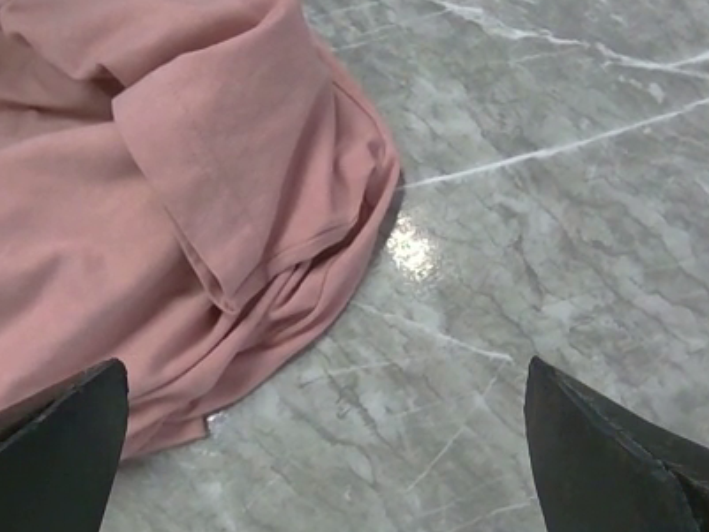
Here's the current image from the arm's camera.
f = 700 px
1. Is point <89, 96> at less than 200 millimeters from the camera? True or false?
false
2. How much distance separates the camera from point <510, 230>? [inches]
11.8 inches
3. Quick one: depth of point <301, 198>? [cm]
27.9 centimeters
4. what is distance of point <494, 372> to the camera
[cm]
28.7 centimeters
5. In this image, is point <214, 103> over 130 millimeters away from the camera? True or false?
true
